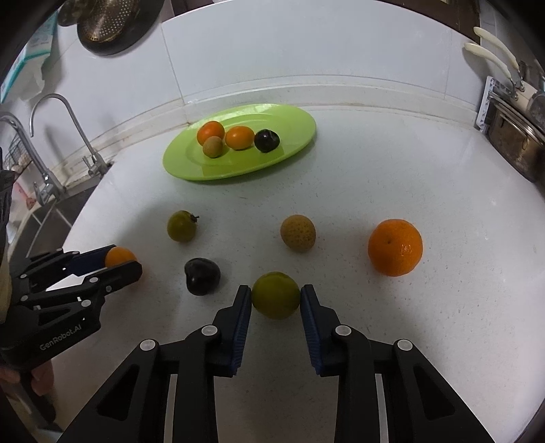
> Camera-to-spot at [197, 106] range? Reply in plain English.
Along the camera's viewing axis, the spot at [197, 106] is 34.2 cm out.
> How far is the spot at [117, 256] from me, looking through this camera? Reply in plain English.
The range from the camera to the spot at [117, 256] is 14.2 cm.
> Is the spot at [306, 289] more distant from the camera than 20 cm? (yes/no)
no
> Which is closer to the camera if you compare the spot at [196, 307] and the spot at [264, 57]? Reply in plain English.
Looking at the spot at [196, 307] and the spot at [264, 57], the camera sits closer to the spot at [196, 307].
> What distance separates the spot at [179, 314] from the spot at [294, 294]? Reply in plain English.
The direct distance between the spot at [179, 314] and the spot at [294, 294] works out to 9.3 cm.
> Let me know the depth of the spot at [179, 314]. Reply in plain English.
The photo places the spot at [179, 314] at a depth of 14.0 cm.
